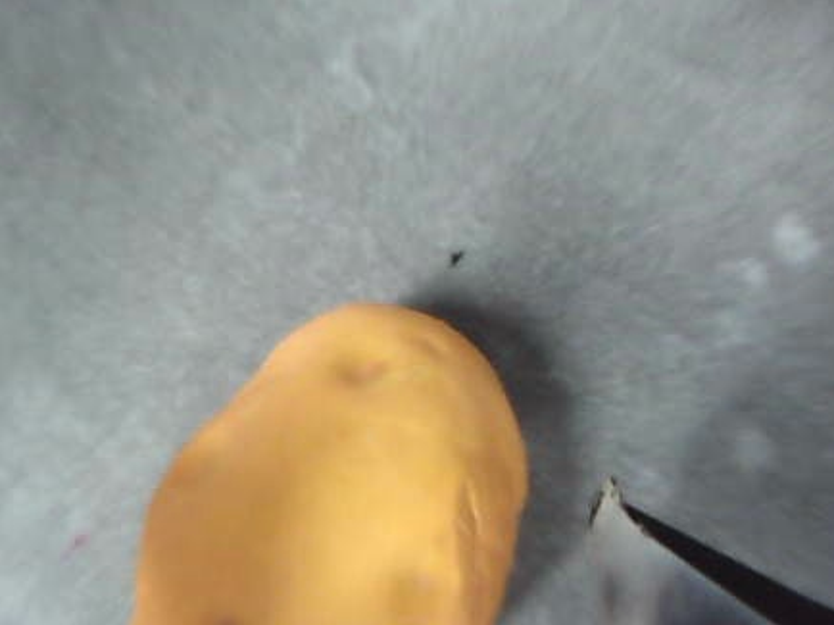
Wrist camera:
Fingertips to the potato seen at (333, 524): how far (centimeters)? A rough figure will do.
1 cm
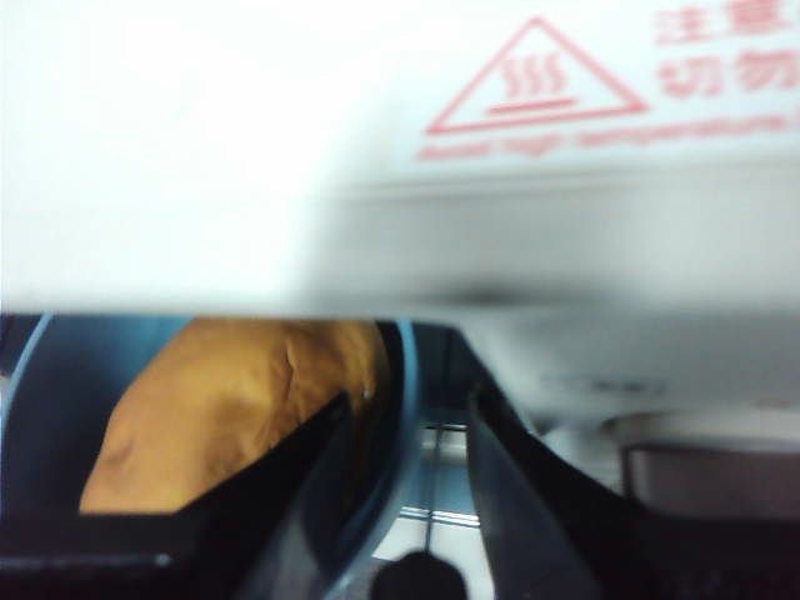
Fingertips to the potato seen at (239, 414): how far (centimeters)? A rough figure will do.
4 cm
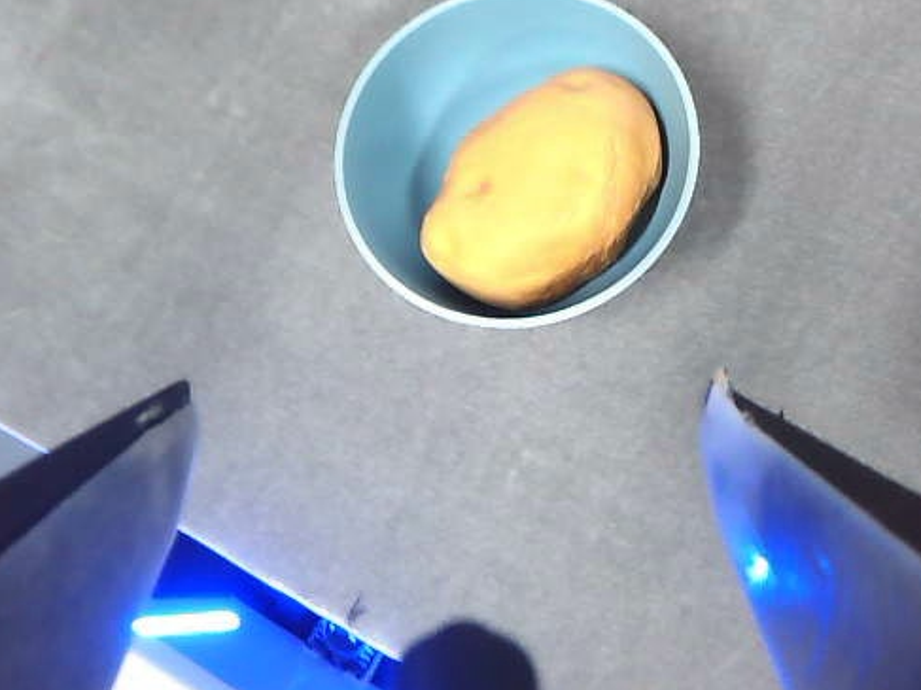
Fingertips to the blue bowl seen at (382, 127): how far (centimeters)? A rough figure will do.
19 cm
